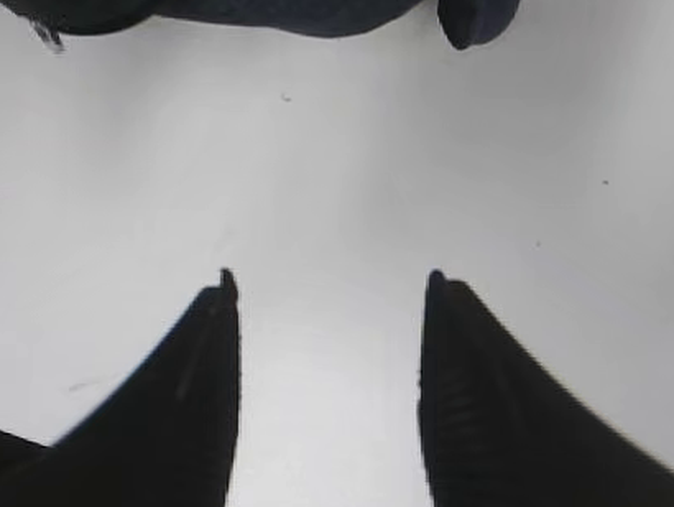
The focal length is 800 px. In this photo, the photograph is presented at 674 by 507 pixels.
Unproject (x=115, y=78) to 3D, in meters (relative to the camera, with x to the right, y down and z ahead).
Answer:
(-0.082, -0.065, 0.295)

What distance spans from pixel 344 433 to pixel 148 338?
0.076 meters

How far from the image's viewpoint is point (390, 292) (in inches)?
11.30

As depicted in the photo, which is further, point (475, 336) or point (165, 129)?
point (165, 129)

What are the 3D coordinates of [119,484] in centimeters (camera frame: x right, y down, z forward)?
(-1.9, 2.0, 7.3)

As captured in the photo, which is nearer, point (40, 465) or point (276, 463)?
point (40, 465)

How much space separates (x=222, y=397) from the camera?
0.106m

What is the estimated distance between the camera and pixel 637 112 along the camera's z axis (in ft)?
0.929

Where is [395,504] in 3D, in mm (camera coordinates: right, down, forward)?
(20, 84, 285)

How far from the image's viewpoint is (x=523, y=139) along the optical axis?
285mm

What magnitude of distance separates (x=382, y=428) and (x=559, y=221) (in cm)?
9.5

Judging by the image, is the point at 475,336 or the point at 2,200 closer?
the point at 475,336

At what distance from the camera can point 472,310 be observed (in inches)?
4.25

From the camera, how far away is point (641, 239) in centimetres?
28.2

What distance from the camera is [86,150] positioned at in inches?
11.60

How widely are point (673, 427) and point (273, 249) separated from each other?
0.148m

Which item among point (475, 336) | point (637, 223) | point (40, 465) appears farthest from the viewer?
point (637, 223)

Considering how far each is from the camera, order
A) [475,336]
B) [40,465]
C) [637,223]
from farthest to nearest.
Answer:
[637,223]
[475,336]
[40,465]

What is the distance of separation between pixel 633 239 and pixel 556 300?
34mm

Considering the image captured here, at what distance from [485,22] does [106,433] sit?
183 millimetres

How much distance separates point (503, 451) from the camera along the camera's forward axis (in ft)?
0.260

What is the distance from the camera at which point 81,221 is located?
0.965 ft

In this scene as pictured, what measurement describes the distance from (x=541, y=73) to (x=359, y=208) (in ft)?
0.268
